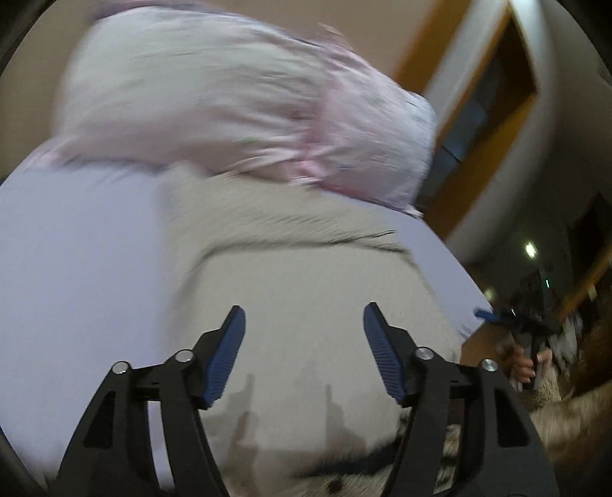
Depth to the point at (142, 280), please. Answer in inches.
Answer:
7.7 inches
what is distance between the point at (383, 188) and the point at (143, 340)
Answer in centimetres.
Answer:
63.3 centimetres
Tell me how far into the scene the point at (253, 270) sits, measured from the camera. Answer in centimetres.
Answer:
27.6 centimetres
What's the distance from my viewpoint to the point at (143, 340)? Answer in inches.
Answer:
6.2 inches
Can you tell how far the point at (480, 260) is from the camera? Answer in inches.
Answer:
106.5 inches
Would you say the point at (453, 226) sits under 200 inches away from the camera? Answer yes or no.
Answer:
yes
